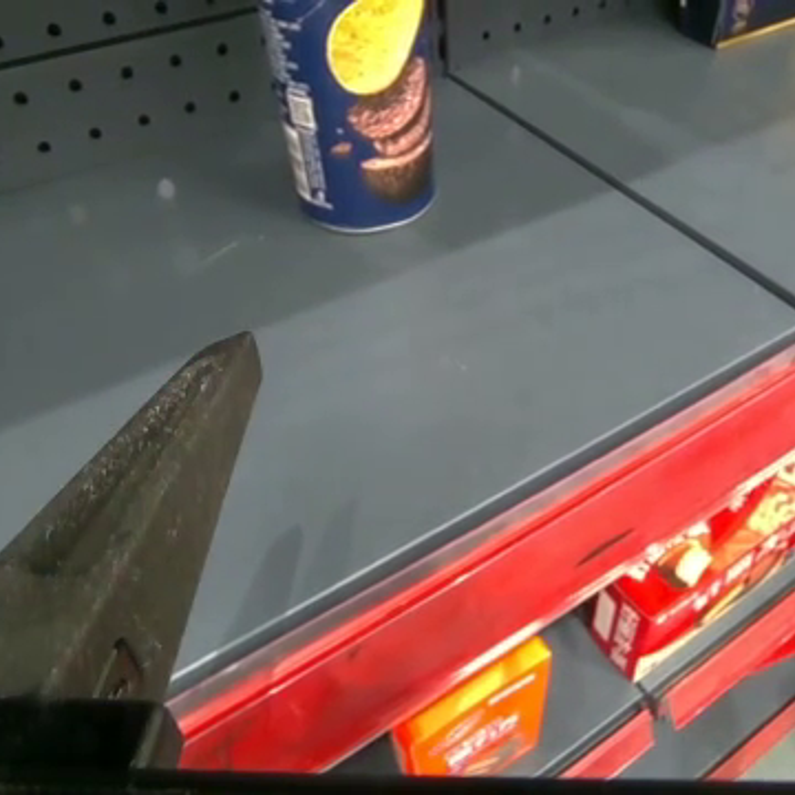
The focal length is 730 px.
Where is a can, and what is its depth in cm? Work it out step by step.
Position in the image: (345, 45)
Edges: (281, 116), (429, 113)
Size in the image = √((429 − 281)² + (116 − 113)²) = 148 px
True size ≈ 5.5 cm
Depth = focal length × true size ÷ size in the image = 730 × 5.5 ÷ 148 = 27.1 cm
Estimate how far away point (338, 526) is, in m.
0.21
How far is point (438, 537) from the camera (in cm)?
20.7
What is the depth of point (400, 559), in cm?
20.2
